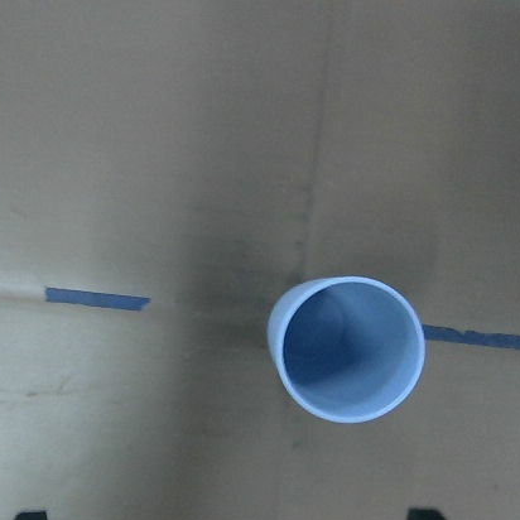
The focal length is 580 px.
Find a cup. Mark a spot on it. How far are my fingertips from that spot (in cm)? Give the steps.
Where the fingertips would meet: pixel (230, 514), depth ≈ 16.0 cm
Cup: pixel (346, 335), depth ≈ 40.7 cm
Forward = object depth − fingertip depth = 40.7 − 16.0 = 24.7 cm
Right of the fingertips ≈ 9.9 cm
Down from the fingertips ≈ -3.5 cm
Straight-line distance = √(forward² + right² + down²) = √(24.7² + 9.9² + (-3.5)²) = 26.8 cm
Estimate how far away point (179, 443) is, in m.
0.422
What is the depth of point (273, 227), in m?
0.406
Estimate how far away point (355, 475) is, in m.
0.425
